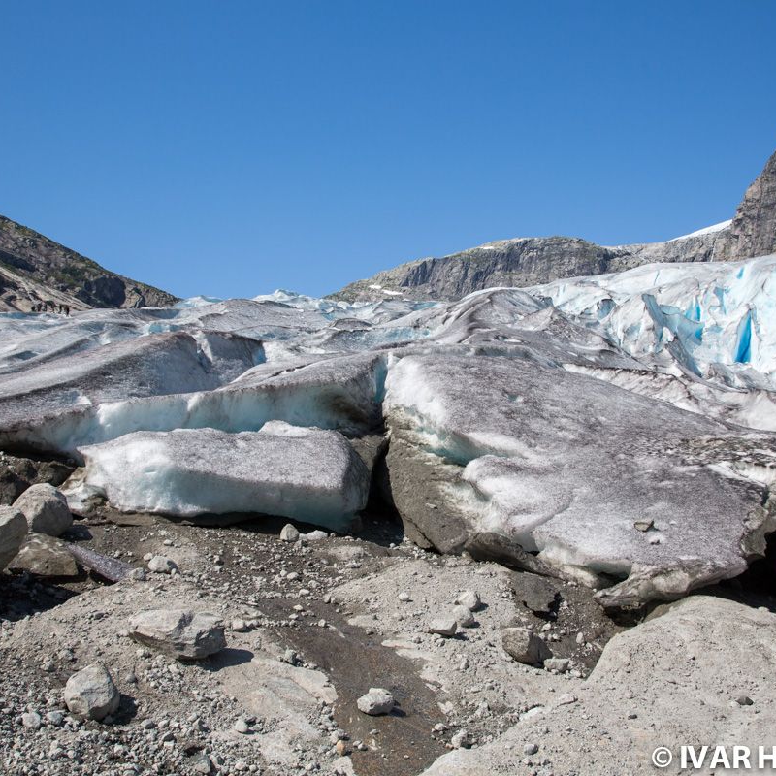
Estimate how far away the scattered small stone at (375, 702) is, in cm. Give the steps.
Edge pixels: (356, 702), (395, 702)
True size ≈ 25.1 cm
Size in the image = 395 − 356 = 39 px
Focal length ≈ 730 px
Distance from the camera = focal length × true size / size in the image = 730 × 25.1 / 39 = 469.8 cm
